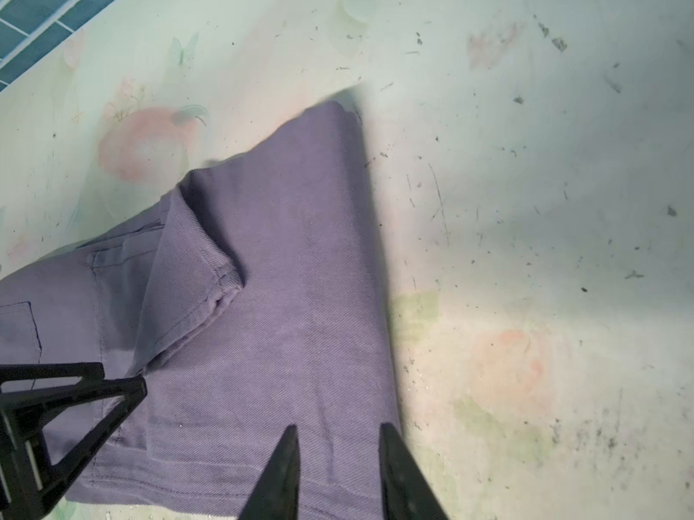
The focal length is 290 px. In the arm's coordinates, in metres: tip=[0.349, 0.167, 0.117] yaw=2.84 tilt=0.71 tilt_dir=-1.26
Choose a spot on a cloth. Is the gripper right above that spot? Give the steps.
Cloth: at (266, 356)
Spot straight below the gripper: (405, 368)
Offset right in the image ≈ -0.096 m
Offset up in the image ≈ 0.002 m
Image right, in the arm's axes = (cos(yaw), sin(yaw)) = (cos(2.84), sin(2.84)) = (-0.955, 0.297)
Image up, in the arm's axes = (-sin(yaw), cos(yaw)) = (-0.297, -0.955)
Move = offset right * image right + offset up * image up = -0.096 * (-0.955, 0.297) + 0.002 * (-0.297, -0.955) = (0.091, -0.030) m
Goal = tip + move = (0.349, 0.167) + (0.091, -0.030) = (0.440, 0.137) m
Distance to move = sqrt(0.091^2 + (-0.030)^2) = 0.096 m
Lined up (within 0.02 m)? 0.096 >= 0.02, so no
